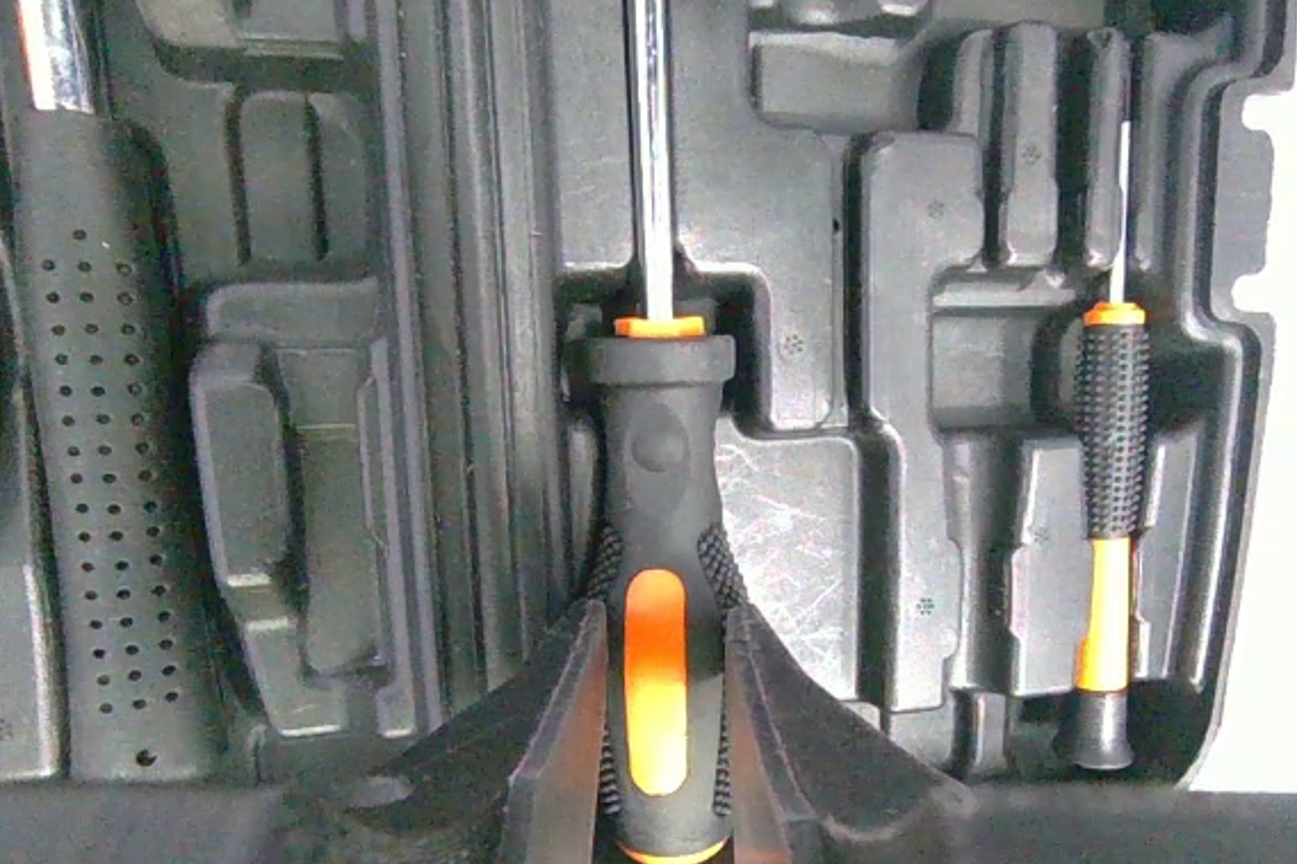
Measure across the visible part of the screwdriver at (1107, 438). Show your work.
Physical size ≈ 12.4 cm
Endpoints: (1093, 769), (1122, 125)
Apparent size = √((1122 − 1093)² + (769 − 125)²) = 645 px
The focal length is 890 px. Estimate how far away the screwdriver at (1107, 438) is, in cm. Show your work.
Distance = focal length × physical size ÷ apparent size = 890 × 12.4 ÷ 645 = 17.1 cm
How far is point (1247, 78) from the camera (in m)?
0.159
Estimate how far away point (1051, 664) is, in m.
0.173
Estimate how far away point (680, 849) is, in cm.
14.8
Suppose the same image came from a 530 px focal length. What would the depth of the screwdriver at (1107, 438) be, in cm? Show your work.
Distance = focal length × physical size ÷ apparent size = 530 × 12.4 ÷ 645 = 10.2 cm
